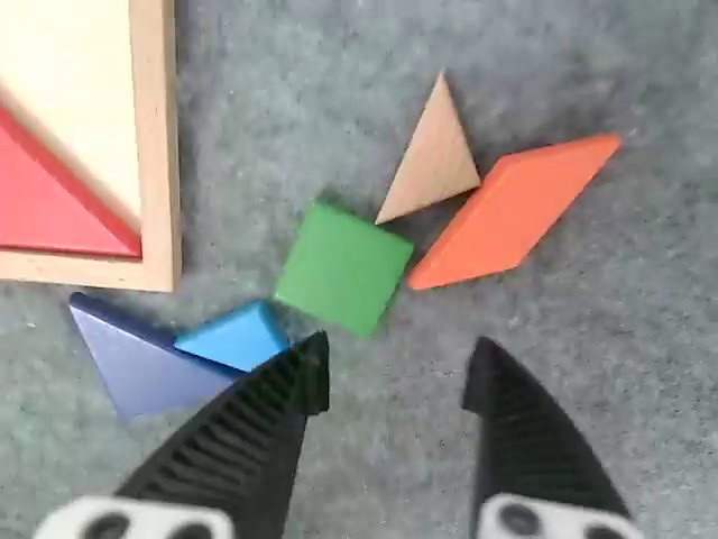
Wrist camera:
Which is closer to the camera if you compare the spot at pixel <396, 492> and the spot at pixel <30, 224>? the spot at pixel <30, 224>
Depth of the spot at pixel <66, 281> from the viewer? about 0.165 meters
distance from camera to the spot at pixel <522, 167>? about 0.149 meters
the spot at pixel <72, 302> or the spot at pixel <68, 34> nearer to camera the spot at pixel <68, 34>
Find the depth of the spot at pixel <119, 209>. about 0.163 meters
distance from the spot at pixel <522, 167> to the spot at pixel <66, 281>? about 0.146 meters
